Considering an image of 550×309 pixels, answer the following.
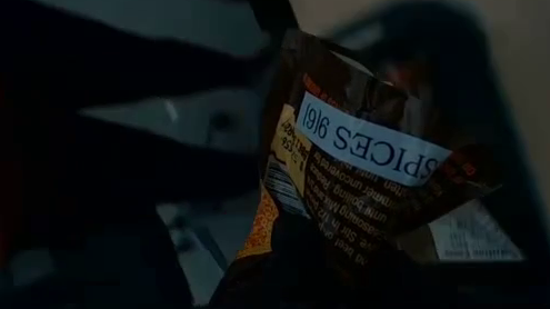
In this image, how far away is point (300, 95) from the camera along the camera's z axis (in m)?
0.10

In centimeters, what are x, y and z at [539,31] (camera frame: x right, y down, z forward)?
(11.3, -5.2, 14.8)

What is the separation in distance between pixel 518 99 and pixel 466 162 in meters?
0.11

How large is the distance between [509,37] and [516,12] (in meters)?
0.01

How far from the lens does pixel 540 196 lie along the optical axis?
0.515 feet

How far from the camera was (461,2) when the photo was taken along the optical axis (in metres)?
0.16

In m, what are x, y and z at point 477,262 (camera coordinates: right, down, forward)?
(0.086, 0.046, 0.146)

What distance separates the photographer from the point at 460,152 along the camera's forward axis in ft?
0.25

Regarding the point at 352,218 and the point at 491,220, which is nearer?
the point at 352,218

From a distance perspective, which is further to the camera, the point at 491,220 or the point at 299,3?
the point at 299,3

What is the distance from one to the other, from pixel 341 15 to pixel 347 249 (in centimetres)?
14.9

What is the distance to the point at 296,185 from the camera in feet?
0.32

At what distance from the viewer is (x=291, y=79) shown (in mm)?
100

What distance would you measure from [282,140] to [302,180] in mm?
13

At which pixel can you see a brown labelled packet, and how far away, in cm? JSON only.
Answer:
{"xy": [365, 177], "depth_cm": 8.5}

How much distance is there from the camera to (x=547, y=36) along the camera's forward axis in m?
0.15

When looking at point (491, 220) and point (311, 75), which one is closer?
point (311, 75)

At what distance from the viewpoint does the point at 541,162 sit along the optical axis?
15.5cm
